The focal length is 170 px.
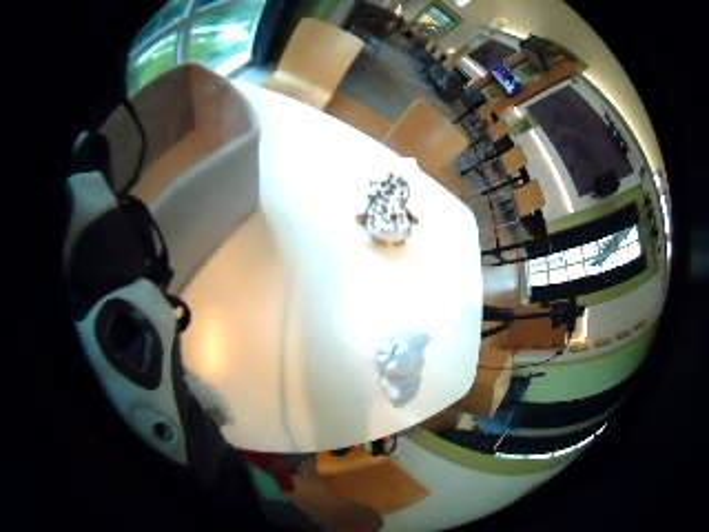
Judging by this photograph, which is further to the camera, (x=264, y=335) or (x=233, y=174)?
(x=264, y=335)

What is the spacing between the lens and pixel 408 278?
36.8 cm

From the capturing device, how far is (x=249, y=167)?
0.14 metres

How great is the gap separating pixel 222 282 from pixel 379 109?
2524 millimetres

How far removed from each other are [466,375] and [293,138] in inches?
33.66

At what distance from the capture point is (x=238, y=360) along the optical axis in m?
0.19

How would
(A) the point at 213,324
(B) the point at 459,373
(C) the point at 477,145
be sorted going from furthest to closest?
(C) the point at 477,145 > (B) the point at 459,373 > (A) the point at 213,324

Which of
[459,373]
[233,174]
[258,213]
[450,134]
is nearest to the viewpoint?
[233,174]

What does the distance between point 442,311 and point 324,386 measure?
0.34m

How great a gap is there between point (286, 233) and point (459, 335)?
0.54 metres

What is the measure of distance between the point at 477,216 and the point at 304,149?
8.382 ft

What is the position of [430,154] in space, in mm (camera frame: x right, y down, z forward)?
(381, -548, 770)

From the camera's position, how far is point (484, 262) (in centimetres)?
185.5

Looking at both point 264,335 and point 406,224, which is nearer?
point 264,335

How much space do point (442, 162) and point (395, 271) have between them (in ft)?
2.72

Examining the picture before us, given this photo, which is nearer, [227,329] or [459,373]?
[227,329]

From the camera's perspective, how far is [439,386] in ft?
1.19

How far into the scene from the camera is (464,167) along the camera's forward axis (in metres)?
2.36

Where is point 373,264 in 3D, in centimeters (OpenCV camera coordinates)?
(2.6, 1.9, 33.1)

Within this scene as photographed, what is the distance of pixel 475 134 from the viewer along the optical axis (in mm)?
2405

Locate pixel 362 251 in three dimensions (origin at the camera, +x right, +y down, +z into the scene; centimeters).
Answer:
(0.4, -0.8, 32.5)

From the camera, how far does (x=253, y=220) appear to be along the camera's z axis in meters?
0.24

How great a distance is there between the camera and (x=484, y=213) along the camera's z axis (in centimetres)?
220.5
